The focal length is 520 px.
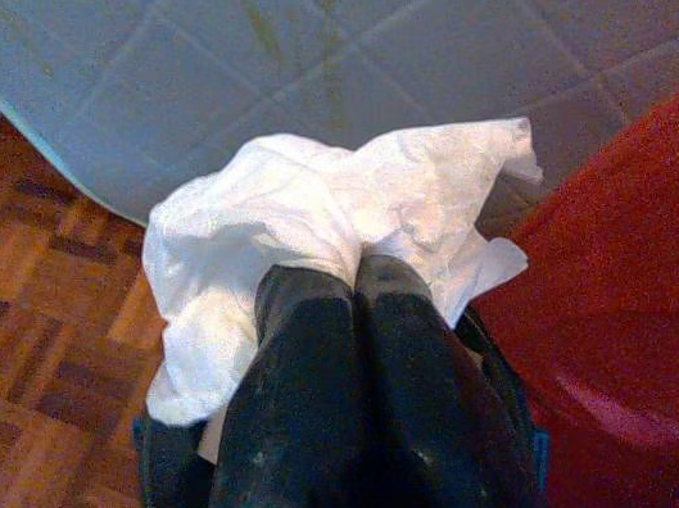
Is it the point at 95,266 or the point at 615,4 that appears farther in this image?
the point at 95,266

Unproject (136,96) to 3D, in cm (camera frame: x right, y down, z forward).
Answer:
(-17.7, -13.7, 45.0)

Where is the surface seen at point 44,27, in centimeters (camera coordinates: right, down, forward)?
(-23.0, -17.6, 40.0)

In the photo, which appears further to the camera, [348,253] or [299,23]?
[299,23]

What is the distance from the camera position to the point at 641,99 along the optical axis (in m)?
0.287

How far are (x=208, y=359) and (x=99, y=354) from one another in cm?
70.6

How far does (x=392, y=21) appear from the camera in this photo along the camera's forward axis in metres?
0.290

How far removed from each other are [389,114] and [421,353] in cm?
32.5

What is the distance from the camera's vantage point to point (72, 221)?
83.6 centimetres

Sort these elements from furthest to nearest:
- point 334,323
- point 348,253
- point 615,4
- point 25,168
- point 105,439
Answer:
point 25,168 > point 105,439 > point 615,4 > point 348,253 > point 334,323

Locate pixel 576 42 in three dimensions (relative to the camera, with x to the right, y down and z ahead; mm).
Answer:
(123, -110, 266)

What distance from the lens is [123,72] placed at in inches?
16.65

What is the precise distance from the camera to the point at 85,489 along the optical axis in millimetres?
669

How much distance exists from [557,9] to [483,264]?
7.32 inches

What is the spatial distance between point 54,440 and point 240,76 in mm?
582

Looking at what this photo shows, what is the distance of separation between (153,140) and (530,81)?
0.369 m

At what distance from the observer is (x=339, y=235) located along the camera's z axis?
3.73 inches

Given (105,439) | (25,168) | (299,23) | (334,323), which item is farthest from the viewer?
(25,168)

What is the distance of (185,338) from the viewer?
0.122m

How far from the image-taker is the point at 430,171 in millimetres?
115

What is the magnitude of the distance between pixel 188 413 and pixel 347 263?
0.060 m

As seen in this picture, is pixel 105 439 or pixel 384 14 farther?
pixel 105 439

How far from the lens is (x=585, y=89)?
0.958 ft
